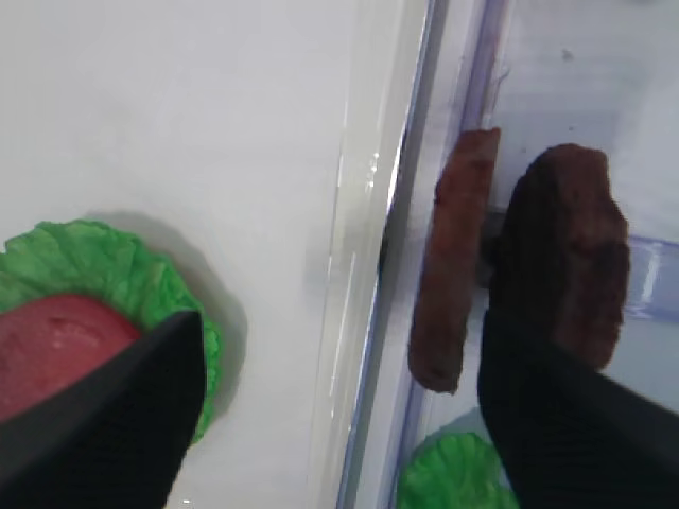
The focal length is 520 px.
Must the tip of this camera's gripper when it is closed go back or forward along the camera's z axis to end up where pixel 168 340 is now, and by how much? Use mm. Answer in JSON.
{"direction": "back", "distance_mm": 22}

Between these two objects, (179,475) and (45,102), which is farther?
(179,475)

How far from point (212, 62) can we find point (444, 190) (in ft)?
0.44

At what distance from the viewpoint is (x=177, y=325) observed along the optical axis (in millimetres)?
108

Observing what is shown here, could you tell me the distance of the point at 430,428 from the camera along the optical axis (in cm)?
24.4

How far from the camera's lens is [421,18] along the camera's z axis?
0.697 feet

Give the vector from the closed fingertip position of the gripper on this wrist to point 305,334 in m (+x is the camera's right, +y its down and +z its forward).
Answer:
(-0.017, 0.019, 0.117)

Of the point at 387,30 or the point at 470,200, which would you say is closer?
the point at 470,200

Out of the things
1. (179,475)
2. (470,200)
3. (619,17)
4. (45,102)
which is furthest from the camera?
(179,475)

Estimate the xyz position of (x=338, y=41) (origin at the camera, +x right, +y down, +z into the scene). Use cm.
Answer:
(-0.2, -8.2, 21.7)

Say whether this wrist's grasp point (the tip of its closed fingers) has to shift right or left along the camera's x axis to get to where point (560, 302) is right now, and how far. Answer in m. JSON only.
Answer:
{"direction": "right", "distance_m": 0.058}

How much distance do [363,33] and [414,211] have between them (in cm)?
7.8

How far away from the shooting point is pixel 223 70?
0.733 ft

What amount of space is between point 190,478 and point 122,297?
10.2 cm

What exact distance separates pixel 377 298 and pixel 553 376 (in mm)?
147

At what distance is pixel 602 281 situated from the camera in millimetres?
131

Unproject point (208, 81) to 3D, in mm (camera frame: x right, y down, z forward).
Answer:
(-58, -68, 225)

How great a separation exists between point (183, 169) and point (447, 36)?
0.417ft

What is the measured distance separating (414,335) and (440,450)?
11.1 cm

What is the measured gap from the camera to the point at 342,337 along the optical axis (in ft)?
0.78

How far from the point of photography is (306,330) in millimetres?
239

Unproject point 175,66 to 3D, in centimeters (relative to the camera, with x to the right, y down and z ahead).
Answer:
(-7.2, -7.4, 22.5)

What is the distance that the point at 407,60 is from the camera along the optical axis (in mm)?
215

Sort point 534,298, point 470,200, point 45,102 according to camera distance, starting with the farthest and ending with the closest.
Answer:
point 45,102 > point 534,298 > point 470,200

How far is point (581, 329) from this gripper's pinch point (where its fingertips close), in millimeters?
62

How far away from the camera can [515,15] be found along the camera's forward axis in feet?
0.69

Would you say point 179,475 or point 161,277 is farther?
point 179,475
